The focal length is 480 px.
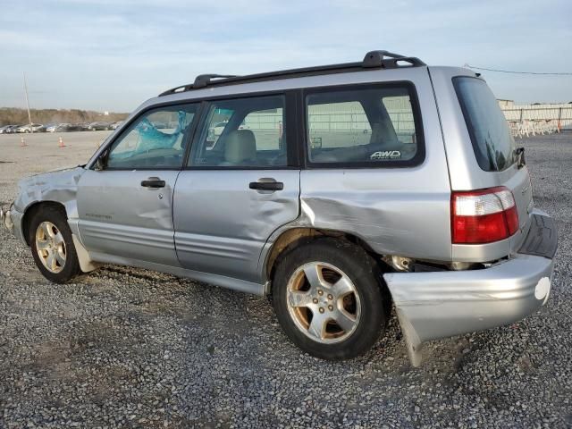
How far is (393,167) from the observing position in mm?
2732

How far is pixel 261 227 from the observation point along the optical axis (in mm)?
3158

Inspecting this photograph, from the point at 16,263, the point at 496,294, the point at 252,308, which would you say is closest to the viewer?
the point at 496,294

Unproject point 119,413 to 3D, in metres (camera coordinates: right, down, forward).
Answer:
(-0.89, 1.07, 2.59)

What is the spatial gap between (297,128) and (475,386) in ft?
6.17

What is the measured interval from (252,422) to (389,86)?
203 centimetres

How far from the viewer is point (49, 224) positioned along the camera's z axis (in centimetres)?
450

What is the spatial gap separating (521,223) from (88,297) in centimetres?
350

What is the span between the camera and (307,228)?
10.0 feet

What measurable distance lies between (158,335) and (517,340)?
2.50 m

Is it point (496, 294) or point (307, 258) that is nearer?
point (496, 294)

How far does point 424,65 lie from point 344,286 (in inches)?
54.7

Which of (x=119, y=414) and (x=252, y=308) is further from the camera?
(x=252, y=308)

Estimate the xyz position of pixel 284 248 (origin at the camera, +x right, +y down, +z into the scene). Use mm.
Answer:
(-9, 233, 3270)

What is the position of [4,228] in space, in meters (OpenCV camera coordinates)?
(-4.06, 0.20, 6.97)

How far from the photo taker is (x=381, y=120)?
2.92 meters

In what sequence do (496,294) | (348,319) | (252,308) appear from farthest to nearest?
(252,308), (348,319), (496,294)

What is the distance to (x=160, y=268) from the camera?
3.91 m

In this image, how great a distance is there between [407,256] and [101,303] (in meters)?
2.69

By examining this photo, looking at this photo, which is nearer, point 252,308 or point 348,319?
point 348,319

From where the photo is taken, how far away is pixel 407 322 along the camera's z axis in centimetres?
270

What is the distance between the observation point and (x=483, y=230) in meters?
2.54

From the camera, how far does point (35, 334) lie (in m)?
3.55
